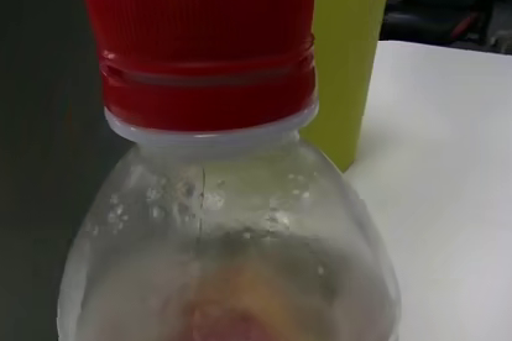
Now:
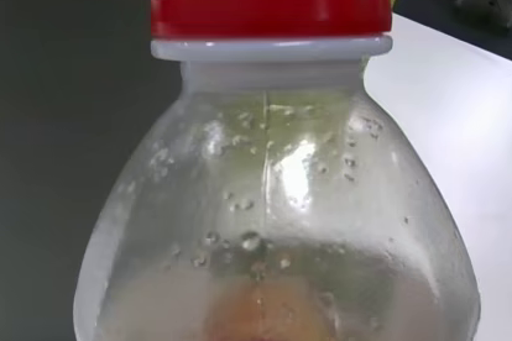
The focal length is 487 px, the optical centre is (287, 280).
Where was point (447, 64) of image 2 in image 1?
[480, 74]
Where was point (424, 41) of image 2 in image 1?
[453, 59]
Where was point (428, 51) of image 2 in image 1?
[458, 66]
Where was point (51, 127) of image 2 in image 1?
out of view
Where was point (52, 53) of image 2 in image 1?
out of view
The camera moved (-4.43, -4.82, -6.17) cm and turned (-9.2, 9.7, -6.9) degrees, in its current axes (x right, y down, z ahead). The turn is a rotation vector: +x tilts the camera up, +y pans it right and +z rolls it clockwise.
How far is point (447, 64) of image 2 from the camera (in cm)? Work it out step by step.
Same point in image 1: (480, 74)
Lens distortion: small
Corrected for the turn = (480, 74) rotated by (9.2, -9.7, 6.9) degrees = (429, 11)
Parallax in y = 11 - 64 = -53 px
Pixels from centre = 11 - 280 = -269 px
Depth = (focal length * move down - pixels from centre * move ahead) / parallax = (487 * (-4.82) - (-269) * (-6.17)) / (-53) = (-2347.34 - 1659.73) / (-53) = -4007.07 / (-53) = 75.6 cm
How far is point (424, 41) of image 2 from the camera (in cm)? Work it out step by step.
Same point in image 1: (453, 59)
Lens distortion: small
Corrected for the turn = (453, 59) rotated by (9.2, -9.7, 6.9) degrees = (406, -11)
Parallax in y = -11 - 41 = -52 px
Pixels from centre = -11 - 280 = -291 px
Depth = (focal length * move down - pixels from centre * move ahead) / parallax = (487 * (-4.82) - (-291) * (-6.17)) / (-52) = (-2347.34 - 1795.47) / (-52) = -4142.81 / (-52) = 79.7 cm
